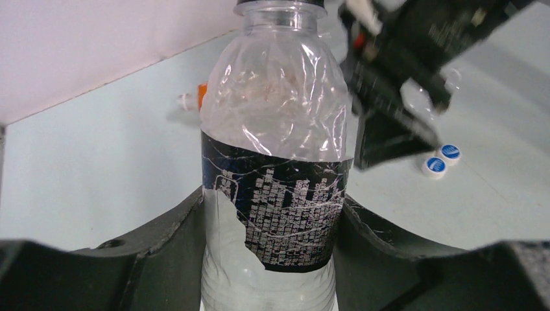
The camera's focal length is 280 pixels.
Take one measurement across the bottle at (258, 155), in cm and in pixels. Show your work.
Physical size ≈ 4.8 cm
Opposite edges: (202, 156), (345, 155)
Size in pixels = √((345 − 202)² + (156 − 155)²) = 143 px
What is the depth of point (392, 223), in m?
0.090
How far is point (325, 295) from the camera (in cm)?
10.7
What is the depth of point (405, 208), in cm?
37.8
